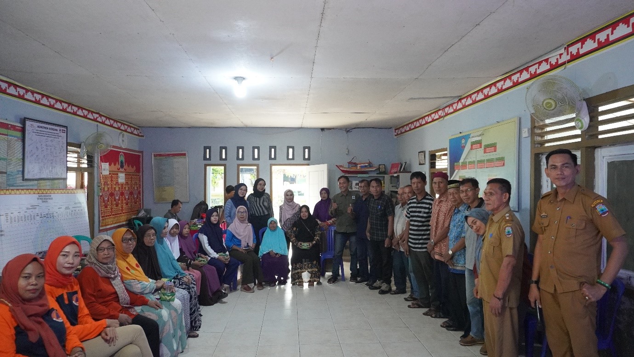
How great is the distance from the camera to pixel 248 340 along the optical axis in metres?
3.62

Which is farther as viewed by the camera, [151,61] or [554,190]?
[151,61]

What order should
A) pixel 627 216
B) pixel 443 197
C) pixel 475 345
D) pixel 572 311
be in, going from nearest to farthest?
1. pixel 572 311
2. pixel 627 216
3. pixel 475 345
4. pixel 443 197

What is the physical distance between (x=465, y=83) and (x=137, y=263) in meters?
4.06

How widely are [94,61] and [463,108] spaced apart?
4.49m

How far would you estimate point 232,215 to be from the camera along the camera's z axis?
6.05 metres

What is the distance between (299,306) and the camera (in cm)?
462

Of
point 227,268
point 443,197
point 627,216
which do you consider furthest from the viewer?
point 227,268

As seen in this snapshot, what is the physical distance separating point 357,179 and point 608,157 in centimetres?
557

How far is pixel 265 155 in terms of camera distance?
848cm

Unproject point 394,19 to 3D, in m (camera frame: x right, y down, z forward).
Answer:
(0.57, -1.16, 2.85)

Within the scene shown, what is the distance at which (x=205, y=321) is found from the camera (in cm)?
412

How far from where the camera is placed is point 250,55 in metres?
3.64

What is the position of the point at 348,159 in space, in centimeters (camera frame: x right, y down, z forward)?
(69, -41, 858)

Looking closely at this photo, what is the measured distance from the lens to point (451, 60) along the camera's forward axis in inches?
151

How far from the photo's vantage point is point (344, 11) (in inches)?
107

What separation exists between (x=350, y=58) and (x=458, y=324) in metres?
2.78

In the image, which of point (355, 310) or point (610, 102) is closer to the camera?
point (610, 102)

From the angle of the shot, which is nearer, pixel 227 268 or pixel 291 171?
pixel 227 268

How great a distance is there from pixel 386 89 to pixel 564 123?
2149 mm

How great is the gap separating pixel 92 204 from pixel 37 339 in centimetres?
469

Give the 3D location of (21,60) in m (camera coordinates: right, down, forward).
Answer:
(-2.83, -1.13, 3.74)

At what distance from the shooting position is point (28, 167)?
182 inches
